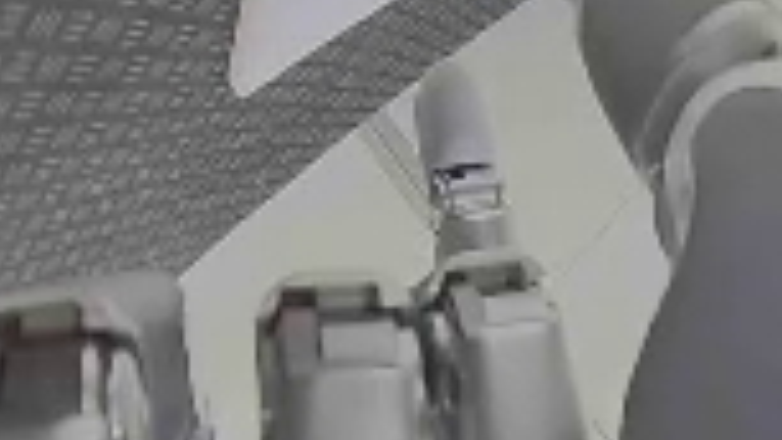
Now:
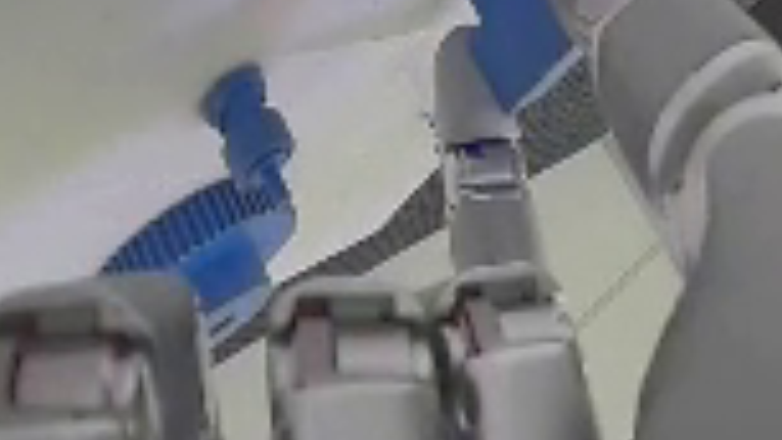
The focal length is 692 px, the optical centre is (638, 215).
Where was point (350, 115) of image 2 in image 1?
out of view
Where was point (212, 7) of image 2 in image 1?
out of view
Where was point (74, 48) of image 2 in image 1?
out of view
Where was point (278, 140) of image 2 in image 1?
out of view
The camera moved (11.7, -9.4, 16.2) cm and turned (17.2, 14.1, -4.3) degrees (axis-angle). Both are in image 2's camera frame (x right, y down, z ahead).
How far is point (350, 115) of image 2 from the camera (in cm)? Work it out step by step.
Same point in image 1: out of view, so can't triangulate
Estimated depth: about 18.4 cm
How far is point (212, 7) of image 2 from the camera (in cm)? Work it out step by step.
Same point in image 1: out of view, so can't triangulate
Estimated depth: about 9.8 cm
